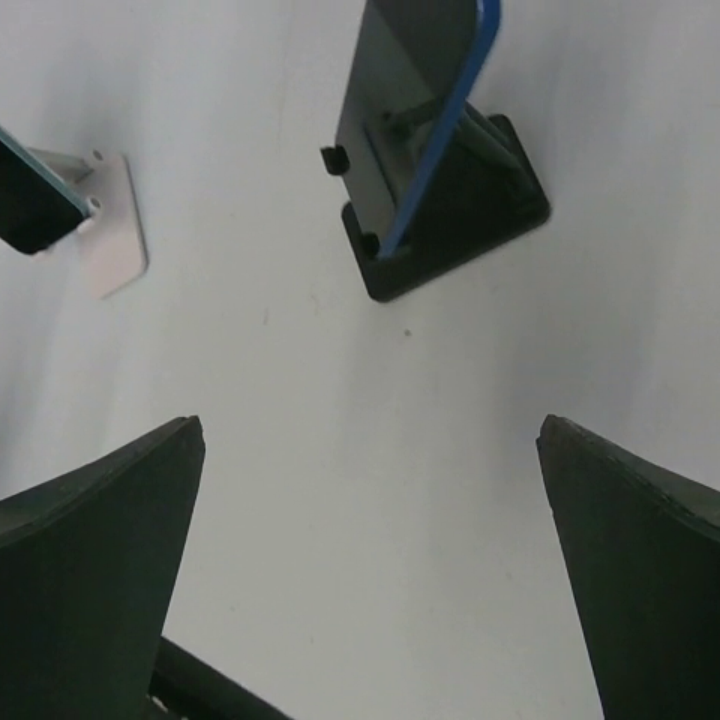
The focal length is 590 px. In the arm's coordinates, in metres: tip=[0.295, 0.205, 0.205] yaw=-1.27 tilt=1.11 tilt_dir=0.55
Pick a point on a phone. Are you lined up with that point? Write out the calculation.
Phone: at (447, 123)
Going straight down, the gripper lands at: (529, 445)
Gap right in the image ≈ 0.008 m (measured in the arm's xy plane; from this camera angle, the point appears left of the landing spot)
Gap up in the image ≈ 0.106 m
Image right, in the arm's axes = (cos(yaw), sin(yaw)) = (cos(-1.27), sin(-1.27)) = (0.296, -0.955)
Image up, in the arm's axes = (-sin(yaw), cos(yaw)) = (0.955, 0.296)
Move = gap right × image right + gap up × image up = 0.008 × (0.296, -0.955) + 0.106 × (0.955, 0.296) = (0.104, 0.024) m
Goal = tip + move = (0.295, 0.205) + (0.104, 0.024) = (0.399, 0.229) m
Distance to move = √(0.104² + 0.024²) = 0.107 m
Lined up (within 0.02 m)? 0.107 ≥ 0.02, so no
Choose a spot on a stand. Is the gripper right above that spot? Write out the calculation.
Stand: at (480, 195)
Going straight down, the gripper lands at: (529, 445)
Gap right in the image ≈ -0.017 m
Gap up in the image ≈ 0.137 m
Image right, in the arm's axes = (cos(yaw), sin(yaw)) = (cos(-1.27), sin(-1.27)) = (0.296, -0.955)
Image up, in the arm's axes = (-sin(yaw), cos(yaw)) = (0.955, 0.296)
Move = gap right × image right + gap up × image up = -0.017 × (0.296, -0.955) + 0.137 × (0.955, 0.296) = (0.126, 0.057) m
Goal = tip + move = (0.295, 0.205) + (0.126, 0.057) = (0.421, 0.262) m
Distance to move = √(0.126² + 0.057²) = 0.138 m
Lined up (within 0.02 m)? 0.138 ≥ 0.02, so no
